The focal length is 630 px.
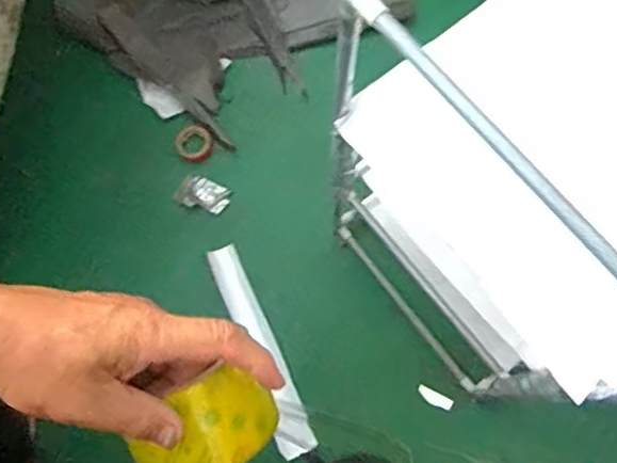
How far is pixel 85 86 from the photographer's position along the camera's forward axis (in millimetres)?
887

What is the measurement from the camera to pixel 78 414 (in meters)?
0.326

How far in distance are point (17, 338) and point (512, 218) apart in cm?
62.7

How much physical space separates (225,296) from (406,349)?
9.79 inches

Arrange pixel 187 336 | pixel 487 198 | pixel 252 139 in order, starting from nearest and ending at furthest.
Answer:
1. pixel 187 336
2. pixel 487 198
3. pixel 252 139

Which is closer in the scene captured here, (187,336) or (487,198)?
(187,336)

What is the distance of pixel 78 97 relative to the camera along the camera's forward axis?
2.838ft

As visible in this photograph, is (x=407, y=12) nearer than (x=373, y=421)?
No

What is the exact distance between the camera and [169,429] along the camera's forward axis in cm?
34.9

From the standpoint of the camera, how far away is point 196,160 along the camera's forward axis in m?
0.902

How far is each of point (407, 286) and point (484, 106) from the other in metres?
0.353

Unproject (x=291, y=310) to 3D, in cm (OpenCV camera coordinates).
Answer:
(-2.3, 10.7, 85.8)

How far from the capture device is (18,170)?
0.779 m

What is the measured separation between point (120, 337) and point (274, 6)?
743 mm

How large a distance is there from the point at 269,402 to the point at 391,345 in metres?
0.457

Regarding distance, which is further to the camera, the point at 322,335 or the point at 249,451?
the point at 322,335

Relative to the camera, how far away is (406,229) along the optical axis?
0.819 m

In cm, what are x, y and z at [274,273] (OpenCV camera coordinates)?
(-4.7, 5.8, 87.2)

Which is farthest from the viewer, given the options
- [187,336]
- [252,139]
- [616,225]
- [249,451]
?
[252,139]

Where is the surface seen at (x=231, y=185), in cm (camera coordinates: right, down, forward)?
(-10.9, -6.6, 90.0)

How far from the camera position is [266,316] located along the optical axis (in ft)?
2.801

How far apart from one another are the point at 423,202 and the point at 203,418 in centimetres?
52.0

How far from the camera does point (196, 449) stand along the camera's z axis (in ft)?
1.210
